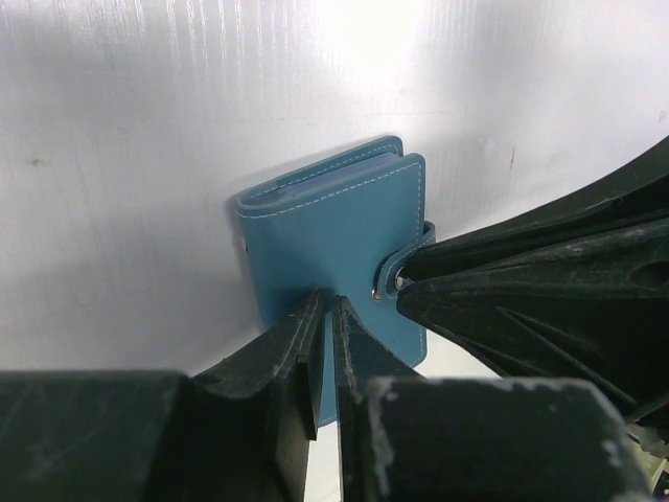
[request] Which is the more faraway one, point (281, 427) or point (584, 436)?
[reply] Point (281, 427) is more distant.
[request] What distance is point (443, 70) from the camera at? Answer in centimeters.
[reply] About 17.4 cm from the camera.
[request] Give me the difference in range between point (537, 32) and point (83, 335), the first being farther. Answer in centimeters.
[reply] 8.5 cm.
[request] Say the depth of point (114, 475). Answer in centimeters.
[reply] 3.0 cm from the camera.
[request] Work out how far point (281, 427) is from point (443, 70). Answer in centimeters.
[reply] Somewhere around 16.1 cm.
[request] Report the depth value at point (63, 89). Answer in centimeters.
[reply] Roughly 9.9 cm from the viewpoint.
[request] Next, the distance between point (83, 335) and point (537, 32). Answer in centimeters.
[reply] Somewhere around 24.1 cm.
